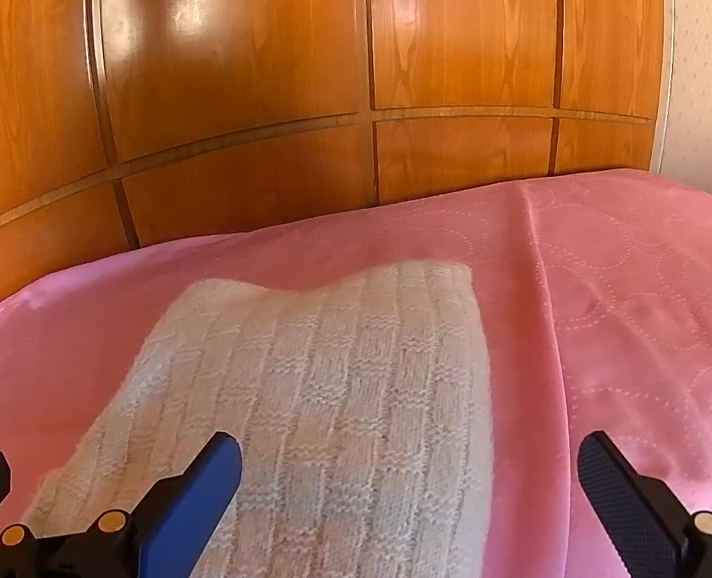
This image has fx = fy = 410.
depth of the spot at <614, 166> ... 83.2 cm.
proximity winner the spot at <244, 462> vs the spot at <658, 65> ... The spot at <244, 462>.
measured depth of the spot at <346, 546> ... 14.3 cm.
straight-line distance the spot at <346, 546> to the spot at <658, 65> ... 116.3 cm.
